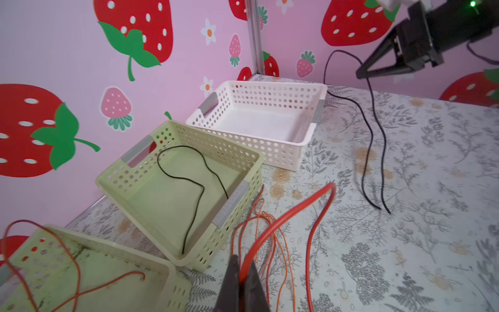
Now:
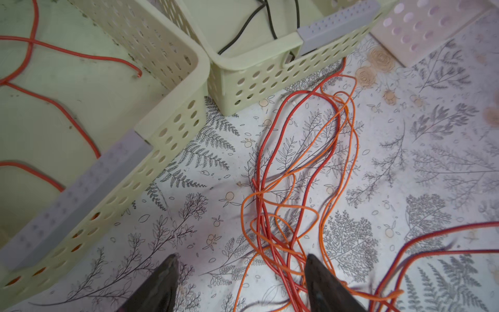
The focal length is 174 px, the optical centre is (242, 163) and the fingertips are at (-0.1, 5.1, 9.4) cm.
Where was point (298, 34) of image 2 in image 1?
[213, 224]
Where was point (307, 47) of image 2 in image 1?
[221, 225]
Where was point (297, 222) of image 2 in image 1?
out of view
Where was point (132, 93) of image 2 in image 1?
[142, 291]
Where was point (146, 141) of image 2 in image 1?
out of view
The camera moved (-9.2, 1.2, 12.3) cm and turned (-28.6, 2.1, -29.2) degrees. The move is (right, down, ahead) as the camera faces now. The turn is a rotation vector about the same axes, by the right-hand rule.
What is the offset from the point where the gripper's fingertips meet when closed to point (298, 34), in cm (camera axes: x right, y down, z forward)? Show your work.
In image 1: (213, 224)
Lens distortion: small
Corrected for the turn = (213, 224) rotated by (28.6, -2.1, 29.2) degrees = (203, 115)
Parallax in x = 203 - 298 = -95 px
Pixels from centre = 203 - 242 = -39 px
Depth = (focal length * move right - pixels from centre * move ahead) / parallax = (174 * (-9.2) - (-39) * 12.3) / (-95) = (-1600.8 - (-479.7)) / (-95) = -1121.1 / (-95) = 11.8 cm
Right of the camera ~ 3.8 cm
Down from the camera ~ -8.2 cm
Offset = (right, down, depth) - fingertips = (3.8, -8.2, 11.8) - (-0.1, 5.1, 9.4) = (3.9, -13.3, 2.4) cm
Between the fingers? no
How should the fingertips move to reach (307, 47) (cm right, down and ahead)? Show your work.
In image 1: (221, 225)
Lens distortion: small
Corrected for the turn = (221, 225) rotated by (28.6, -2.1, 29.2) degrees = (210, 120)
Parallax in x = 210 - 307 = -97 px
Pixels from centre = 210 - 242 = -32 px
Depth = (focal length * move right - pixels from centre * move ahead) / parallax = (174 * (-9.2) - (-32) * 12.3) / (-97) = (-1600.8 - (-393.6)) / (-97) = -1207.2 / (-97) = 12.4 cm
Right of the camera ~ 4.7 cm
Down from the camera ~ -7.7 cm
Offset = (right, down, depth) - fingertips = (4.7, -7.7, 12.4) - (-0.1, 5.1, 9.4) = (4.8, -12.8, 3.0) cm
Between the fingers? no
